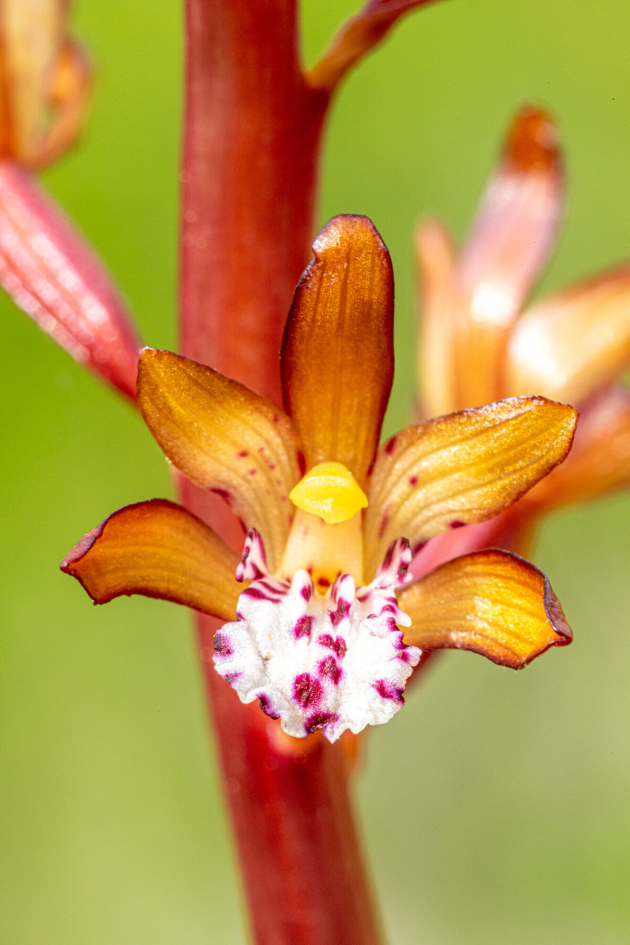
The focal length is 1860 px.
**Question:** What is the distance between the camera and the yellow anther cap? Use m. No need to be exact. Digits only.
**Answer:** 0.05

